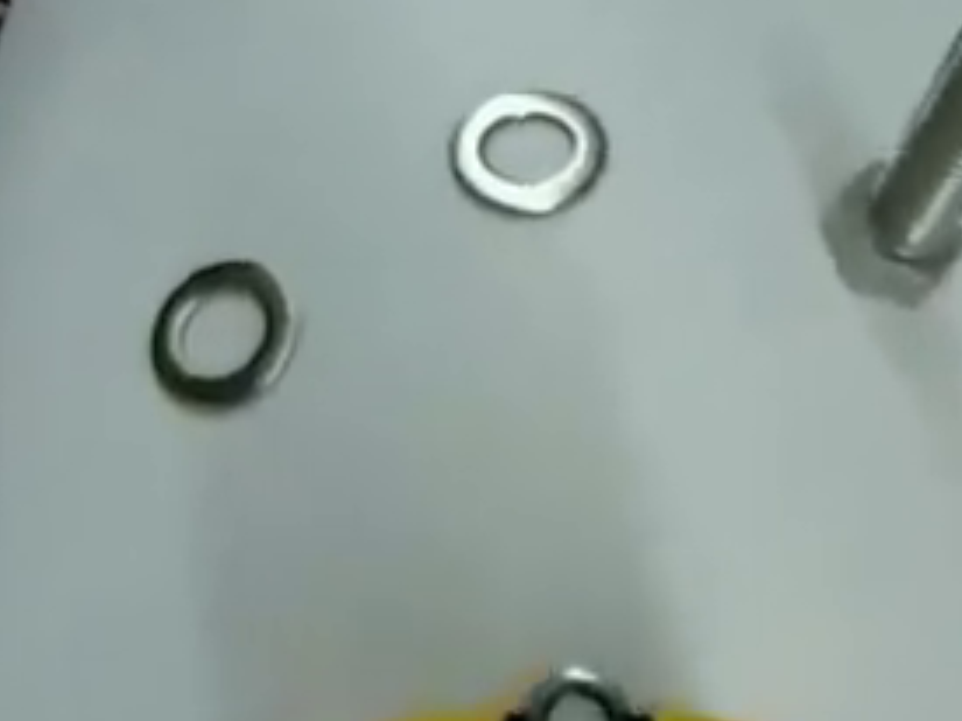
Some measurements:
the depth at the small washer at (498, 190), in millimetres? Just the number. 163
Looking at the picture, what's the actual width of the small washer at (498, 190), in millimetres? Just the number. 35
